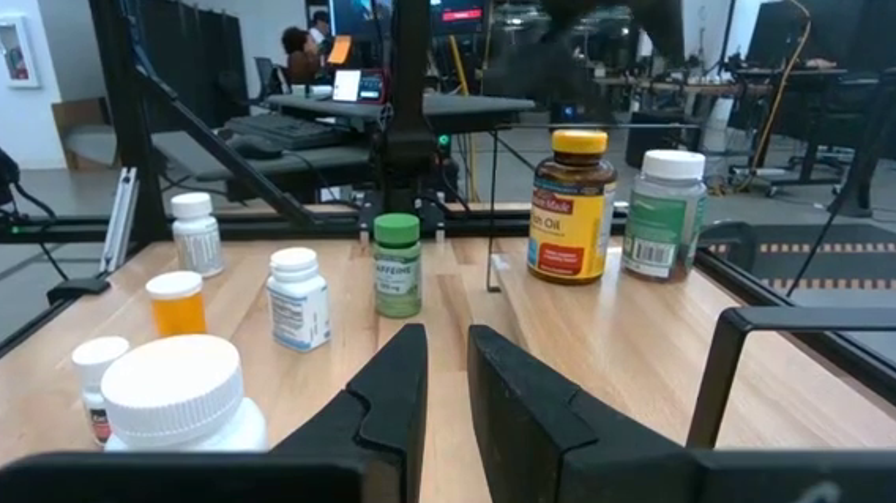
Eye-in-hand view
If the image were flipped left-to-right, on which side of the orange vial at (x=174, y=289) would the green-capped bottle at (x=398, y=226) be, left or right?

left

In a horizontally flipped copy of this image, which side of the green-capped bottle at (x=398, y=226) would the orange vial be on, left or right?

right

